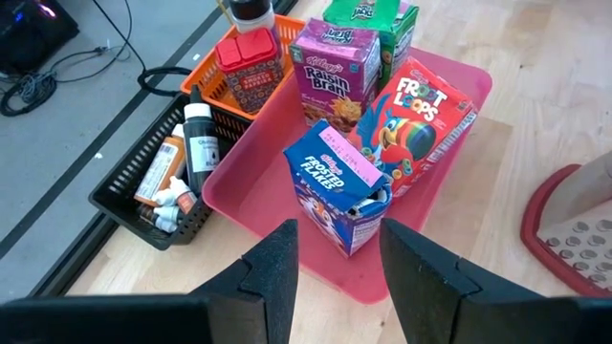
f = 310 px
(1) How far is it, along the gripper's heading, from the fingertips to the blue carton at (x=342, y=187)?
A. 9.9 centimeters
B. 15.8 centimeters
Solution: A
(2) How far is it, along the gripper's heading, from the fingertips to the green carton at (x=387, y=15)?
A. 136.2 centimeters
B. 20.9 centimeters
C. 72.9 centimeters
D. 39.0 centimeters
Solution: B
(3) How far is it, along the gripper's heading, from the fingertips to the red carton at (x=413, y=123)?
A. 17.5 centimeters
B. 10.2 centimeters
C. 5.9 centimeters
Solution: A
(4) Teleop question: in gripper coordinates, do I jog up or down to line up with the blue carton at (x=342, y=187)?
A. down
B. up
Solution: A
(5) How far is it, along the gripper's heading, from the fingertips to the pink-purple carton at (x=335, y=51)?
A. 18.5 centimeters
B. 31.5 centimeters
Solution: A
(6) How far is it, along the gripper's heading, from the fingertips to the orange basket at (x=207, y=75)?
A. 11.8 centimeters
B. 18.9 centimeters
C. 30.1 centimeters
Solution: C
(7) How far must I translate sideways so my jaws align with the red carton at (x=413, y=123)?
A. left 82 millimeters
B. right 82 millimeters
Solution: B
